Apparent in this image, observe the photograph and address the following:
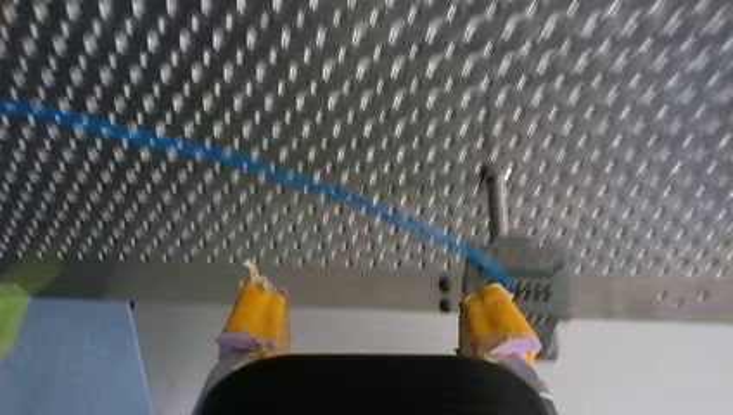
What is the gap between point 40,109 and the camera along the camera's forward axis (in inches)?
13.66

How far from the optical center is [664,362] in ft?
2.75

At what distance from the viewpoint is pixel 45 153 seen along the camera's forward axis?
376 millimetres

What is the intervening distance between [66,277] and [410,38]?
1.311 feet

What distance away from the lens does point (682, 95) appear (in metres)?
0.29

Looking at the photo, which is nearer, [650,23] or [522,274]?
[522,274]

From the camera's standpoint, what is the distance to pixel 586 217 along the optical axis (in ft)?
1.19

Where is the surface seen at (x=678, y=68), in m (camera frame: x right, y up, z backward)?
(0.164, 0.082, -0.277)

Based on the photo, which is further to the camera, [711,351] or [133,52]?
[711,351]

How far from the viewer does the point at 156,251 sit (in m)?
0.44

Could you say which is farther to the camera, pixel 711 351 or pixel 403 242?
pixel 711 351

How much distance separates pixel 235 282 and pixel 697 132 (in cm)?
36.5

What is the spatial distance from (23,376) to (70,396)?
0.08 m

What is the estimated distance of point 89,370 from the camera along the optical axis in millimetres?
652

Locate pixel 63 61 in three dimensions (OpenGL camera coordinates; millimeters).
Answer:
(-186, 98, -318)

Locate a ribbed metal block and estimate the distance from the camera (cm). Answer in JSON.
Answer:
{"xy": [529, 287], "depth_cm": 23.5}

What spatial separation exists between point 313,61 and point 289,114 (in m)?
0.04

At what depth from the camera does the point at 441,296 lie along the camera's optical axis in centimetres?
44.4
